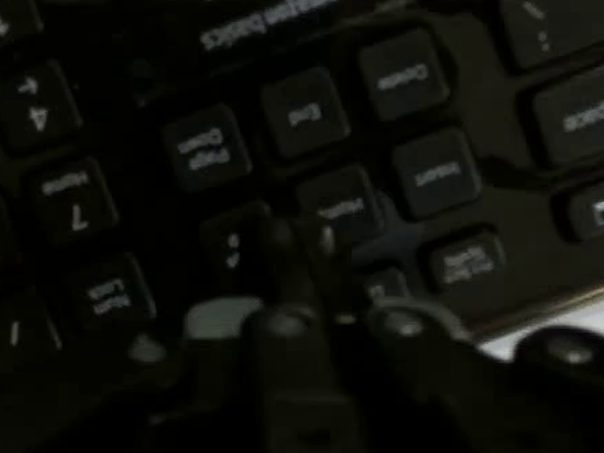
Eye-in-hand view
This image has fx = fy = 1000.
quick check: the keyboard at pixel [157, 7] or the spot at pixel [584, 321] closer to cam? It looks like the keyboard at pixel [157, 7] is nearer.
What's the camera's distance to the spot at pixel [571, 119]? Close to 19.7 cm.
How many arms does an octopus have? Eight arms
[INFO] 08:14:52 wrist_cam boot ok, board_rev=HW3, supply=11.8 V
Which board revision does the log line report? HW3
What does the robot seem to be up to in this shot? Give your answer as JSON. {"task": "reaching toward the keyboard, possibly to press a key"}
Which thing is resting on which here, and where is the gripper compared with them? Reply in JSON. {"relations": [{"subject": "keyboard", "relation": "on", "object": "white surface"}, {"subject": "gripper", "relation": "over", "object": "keyboard"}]}
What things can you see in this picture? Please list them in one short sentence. A dark keyboard, part of a dark gripper at the bottom edge, and a bit of a white surface at the lower right.
